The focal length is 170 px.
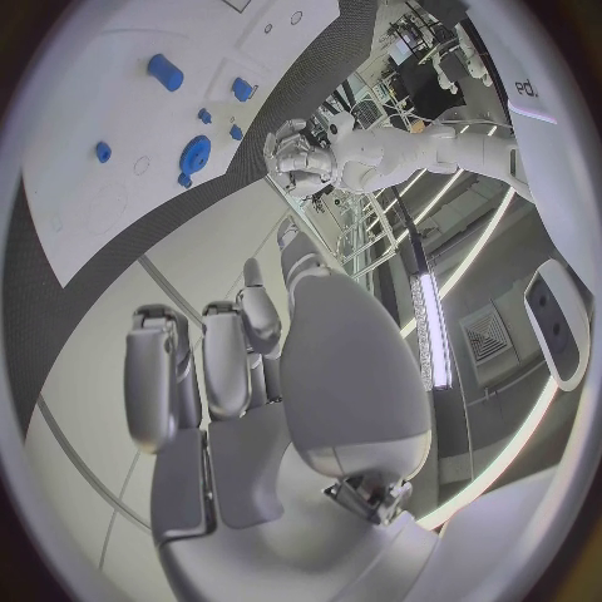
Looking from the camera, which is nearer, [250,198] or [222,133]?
[222,133]

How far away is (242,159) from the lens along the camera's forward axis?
16.36 inches

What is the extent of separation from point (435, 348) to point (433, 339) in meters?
0.03

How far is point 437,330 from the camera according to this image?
48.9 cm

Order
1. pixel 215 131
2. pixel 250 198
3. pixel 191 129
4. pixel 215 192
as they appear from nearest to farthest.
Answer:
pixel 191 129
pixel 215 131
pixel 215 192
pixel 250 198

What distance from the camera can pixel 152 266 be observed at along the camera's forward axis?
0.69 m

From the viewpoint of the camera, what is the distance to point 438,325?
1.608 ft

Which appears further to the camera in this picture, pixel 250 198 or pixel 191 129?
pixel 250 198

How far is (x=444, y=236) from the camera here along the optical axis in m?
2.59

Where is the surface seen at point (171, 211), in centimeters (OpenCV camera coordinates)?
(-27.2, -15.8, 29.5)

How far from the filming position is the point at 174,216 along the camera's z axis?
32.6 centimetres

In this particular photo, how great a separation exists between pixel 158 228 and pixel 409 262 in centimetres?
350.6

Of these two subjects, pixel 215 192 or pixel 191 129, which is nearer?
pixel 191 129

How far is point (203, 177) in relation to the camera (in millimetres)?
313

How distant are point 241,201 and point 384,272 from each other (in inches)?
114.58

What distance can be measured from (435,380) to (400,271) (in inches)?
115.90

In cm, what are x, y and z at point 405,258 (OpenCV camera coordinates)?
(213.4, -65.1, 282.7)

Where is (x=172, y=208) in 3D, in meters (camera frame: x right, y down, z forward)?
(-0.269, -0.163, 0.295)

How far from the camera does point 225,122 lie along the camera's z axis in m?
0.23

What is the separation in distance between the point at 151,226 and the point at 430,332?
2.818 ft

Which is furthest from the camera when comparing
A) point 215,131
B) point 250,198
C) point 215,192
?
point 250,198

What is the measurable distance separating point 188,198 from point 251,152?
0.22 metres

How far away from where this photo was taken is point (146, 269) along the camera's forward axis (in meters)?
0.66
